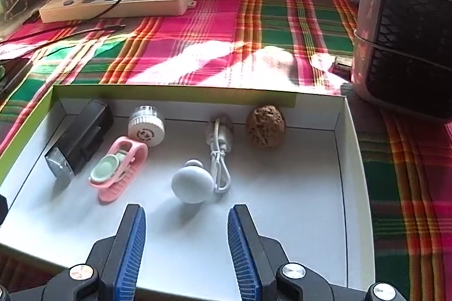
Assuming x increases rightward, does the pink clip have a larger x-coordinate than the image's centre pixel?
no

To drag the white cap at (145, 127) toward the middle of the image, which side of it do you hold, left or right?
right

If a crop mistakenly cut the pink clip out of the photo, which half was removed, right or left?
left

